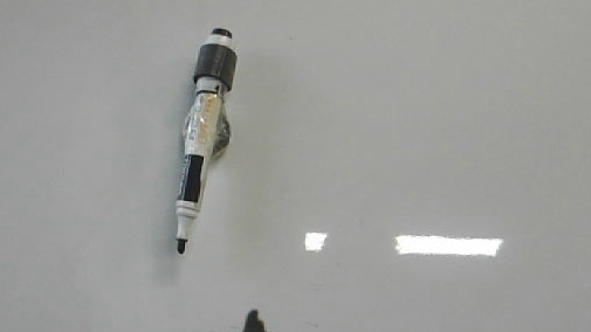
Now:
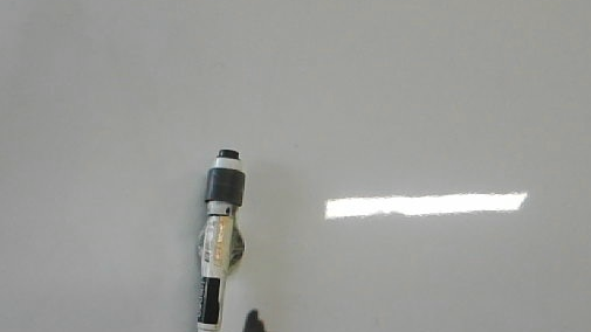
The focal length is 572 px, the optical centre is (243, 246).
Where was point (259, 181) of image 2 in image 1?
[250, 76]
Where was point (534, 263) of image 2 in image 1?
[524, 168]
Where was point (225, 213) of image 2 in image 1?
[214, 90]
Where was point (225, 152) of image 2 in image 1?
[218, 31]
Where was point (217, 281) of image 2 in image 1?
[200, 159]
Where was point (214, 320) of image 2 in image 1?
[195, 198]
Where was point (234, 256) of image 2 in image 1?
[220, 140]
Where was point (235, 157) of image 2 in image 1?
[228, 36]
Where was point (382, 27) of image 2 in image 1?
out of view
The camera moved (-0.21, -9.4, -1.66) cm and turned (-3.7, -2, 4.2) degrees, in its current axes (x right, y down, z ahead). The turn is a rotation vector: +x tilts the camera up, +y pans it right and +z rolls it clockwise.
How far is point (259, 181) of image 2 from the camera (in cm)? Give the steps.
Same point in image 1: (250, 76)
Lens distortion: small
With the camera's turn undone = (250, 76) rotated by (3.7, 2, -4.2) degrees = (256, 34)
Parallax in y = 34 - 181 = -147 px
Pixels from centre = 34 - 246 = -212 px
Depth = (focal length × move down - pixels from centre × move ahead) / parallax = (572 × (-9.4) - (-212) × (-1.66)) / (-147) = (-5376.8 - 351.92) / (-147) = -5728.72 / (-147) = 39.0 cm
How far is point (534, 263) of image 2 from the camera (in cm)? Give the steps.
Same point in image 1: (524, 168)
Lens distortion: small
With the camera's turn undone = (524, 168) rotated by (3.7, 2, -4.2) degrees = (545, 106)
Parallax in y = 106 - 263 = -157 px
Pixels from centre = 106 - 246 = -140 px
Depth = (focal length × move down - pixels from centre × move ahead) / parallax = (572 × (-9.4) - (-140) × (-1.66)) / (-157) = (-5376.8 - 232.4) / (-157) = -5609.2 / (-157) = 35.7 cm
